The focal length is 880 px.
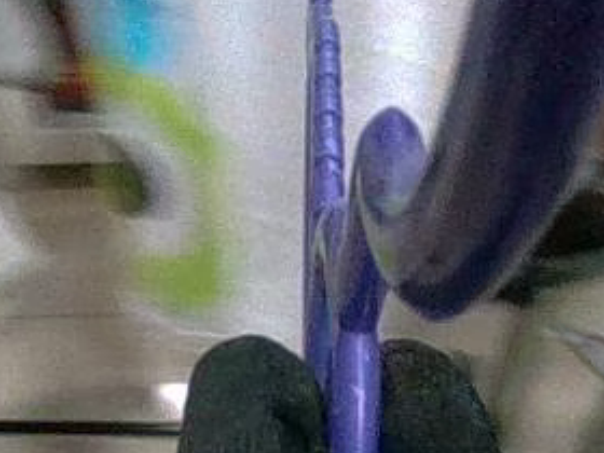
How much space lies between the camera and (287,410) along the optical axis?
0.238 ft

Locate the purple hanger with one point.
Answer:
(328, 139)

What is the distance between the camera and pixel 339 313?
0.257 feet

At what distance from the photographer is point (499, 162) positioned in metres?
0.070

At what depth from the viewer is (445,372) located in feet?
0.270

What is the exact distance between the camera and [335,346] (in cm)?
7.8

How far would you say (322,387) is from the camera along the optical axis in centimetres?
8.5

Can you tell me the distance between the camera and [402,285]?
0.062 metres

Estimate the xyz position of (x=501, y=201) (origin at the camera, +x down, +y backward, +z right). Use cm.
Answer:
(-0.2, -6.9, 1.5)

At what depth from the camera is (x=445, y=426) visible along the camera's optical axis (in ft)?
0.237
